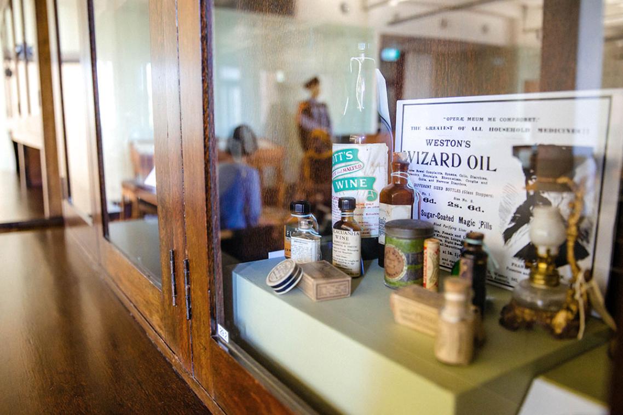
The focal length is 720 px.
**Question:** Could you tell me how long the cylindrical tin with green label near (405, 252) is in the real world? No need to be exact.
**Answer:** 8 centimetres.

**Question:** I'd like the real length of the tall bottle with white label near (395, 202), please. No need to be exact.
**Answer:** 13 centimetres.

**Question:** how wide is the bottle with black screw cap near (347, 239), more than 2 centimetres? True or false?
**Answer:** True.

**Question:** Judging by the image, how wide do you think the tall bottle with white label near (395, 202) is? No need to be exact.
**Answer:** 5 centimetres.

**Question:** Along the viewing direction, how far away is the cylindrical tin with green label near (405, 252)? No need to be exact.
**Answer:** 83 centimetres.

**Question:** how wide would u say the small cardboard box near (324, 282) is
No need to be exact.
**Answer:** 6 centimetres.

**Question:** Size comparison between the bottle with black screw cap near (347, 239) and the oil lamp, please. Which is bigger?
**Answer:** The oil lamp.

